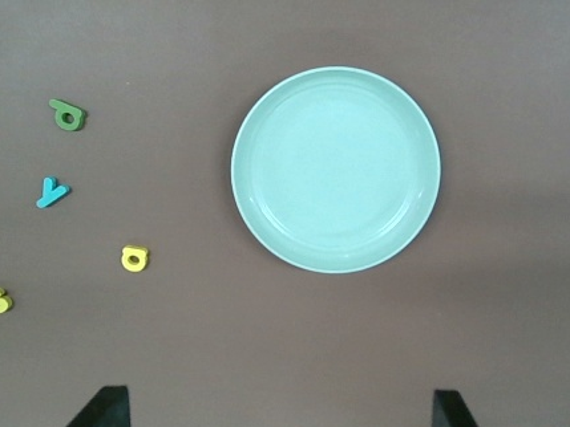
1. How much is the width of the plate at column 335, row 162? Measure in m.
~0.198 meters
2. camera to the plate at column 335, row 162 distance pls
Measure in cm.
~50.6 centimeters
